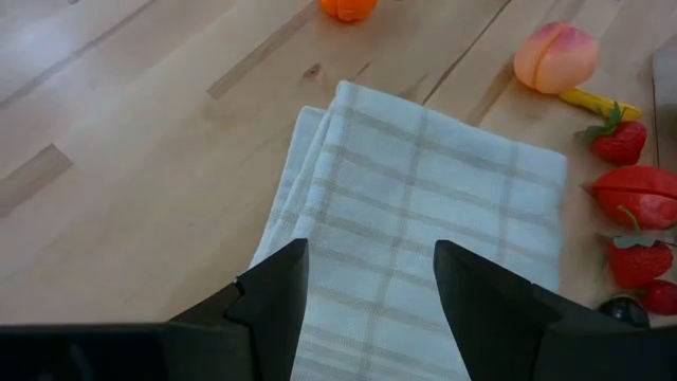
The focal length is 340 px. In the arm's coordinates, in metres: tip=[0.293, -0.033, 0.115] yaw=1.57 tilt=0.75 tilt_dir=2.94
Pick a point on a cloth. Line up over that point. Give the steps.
Cloth: pixel (403, 179)
Spot straight below the gripper: (332, 286)
Gap right in the picture ≈ 0.043 m
Gap up in the picture ≈ 0.064 m
Picture right, in the arm's axes = (cos(yaw), sin(yaw)) = (cos(1.57), sin(1.57)) = (0.001, 1.000)
Picture up, in the arm's axes = (-sin(yaw), cos(yaw)) = (-1.000, 0.001)
Move = gap right · picture right + gap up · picture up = 0.043 · (0.001, 1.000) + 0.064 · (-1.000, 0.001) = (-0.064, 0.043) m
New position = tip + move = (0.293, -0.033) + (-0.064, 0.043) = (0.229, 0.010) m
Distance to move = √((-0.064)² + 0.043²) = 0.077 m
Already lined up (within 0.02 m)? 0.077 ≥ 0.02, so no
